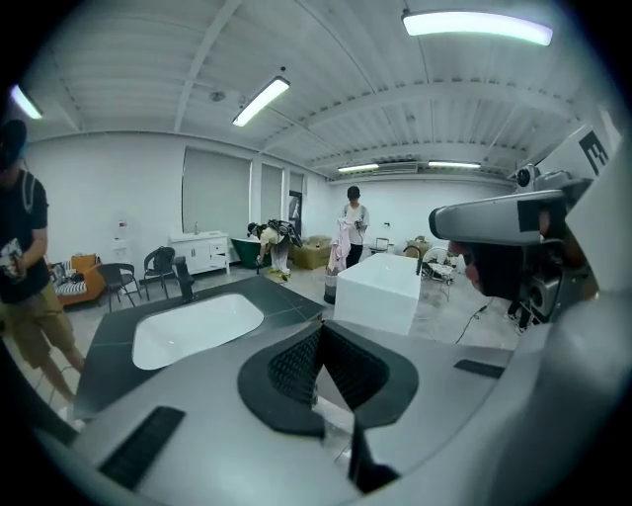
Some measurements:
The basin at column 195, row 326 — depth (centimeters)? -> It's about 43.6 centimeters away.
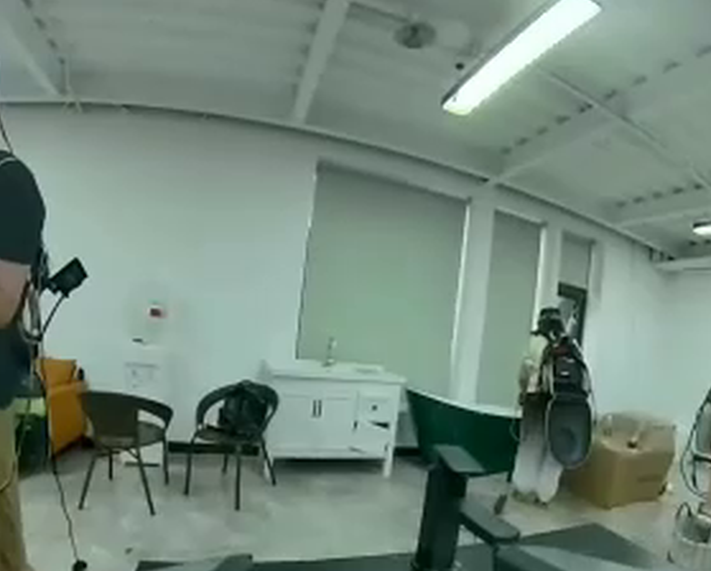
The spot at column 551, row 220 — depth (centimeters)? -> It's about 409.5 centimeters away.
